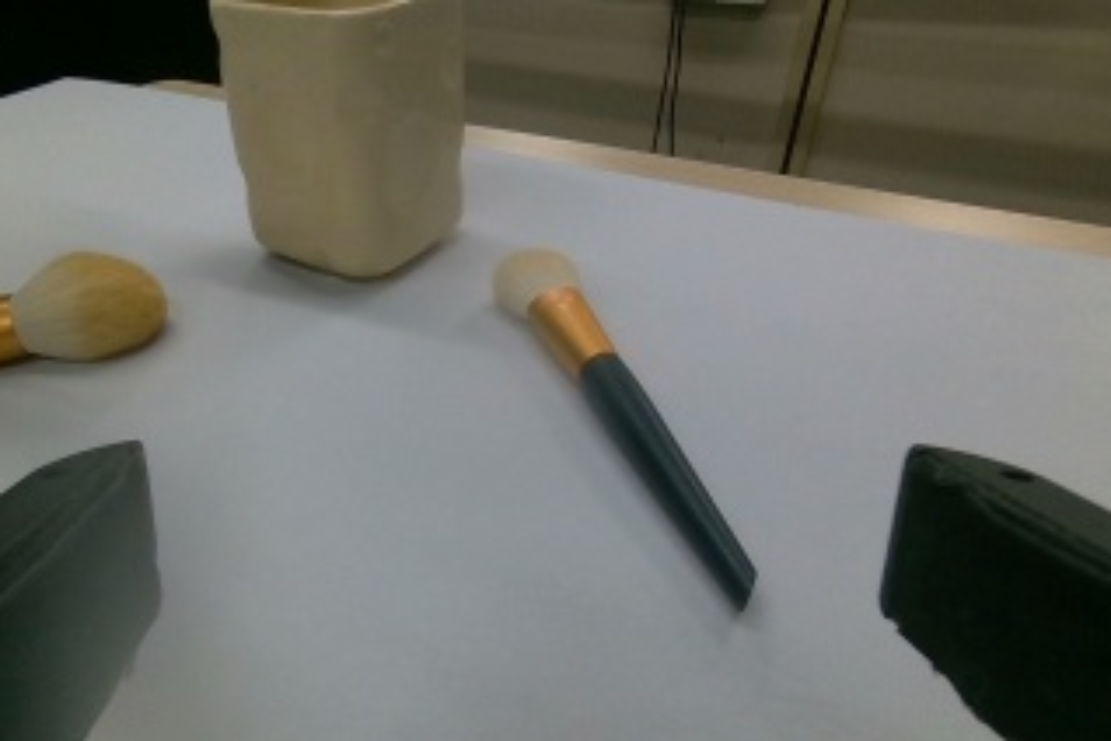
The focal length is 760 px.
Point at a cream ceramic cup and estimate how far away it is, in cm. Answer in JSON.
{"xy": [340, 68], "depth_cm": 27.3}
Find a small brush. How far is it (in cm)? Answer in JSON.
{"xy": [539, 295], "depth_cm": 29.2}
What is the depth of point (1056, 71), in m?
1.161
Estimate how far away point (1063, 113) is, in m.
1.183
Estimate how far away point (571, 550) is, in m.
0.210
